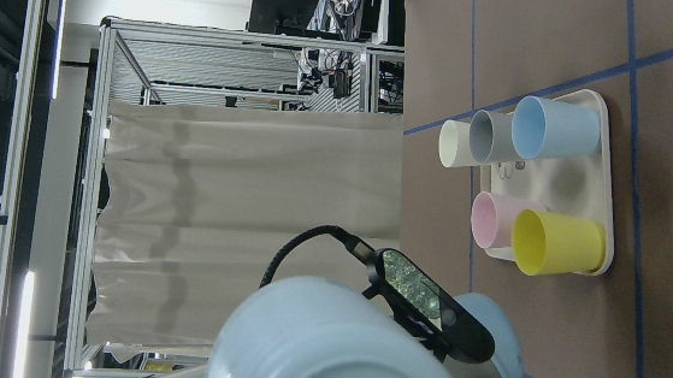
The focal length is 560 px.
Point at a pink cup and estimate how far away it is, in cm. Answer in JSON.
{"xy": [495, 210], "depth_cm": 75.5}
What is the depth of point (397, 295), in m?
0.415
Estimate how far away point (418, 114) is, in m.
1.299
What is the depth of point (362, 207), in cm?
196.6
